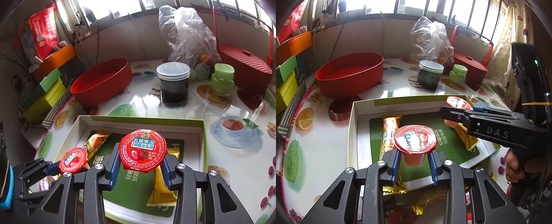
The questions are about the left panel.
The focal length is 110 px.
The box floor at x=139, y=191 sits 12.0 cm from the camera.
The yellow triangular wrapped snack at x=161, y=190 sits 9.9 cm from the camera.
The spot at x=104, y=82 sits 25.3 cm from the camera.
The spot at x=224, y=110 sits 16.7 cm from the camera.
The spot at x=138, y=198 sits 11.3 cm from the camera.
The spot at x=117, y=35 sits 38.7 cm from the camera.
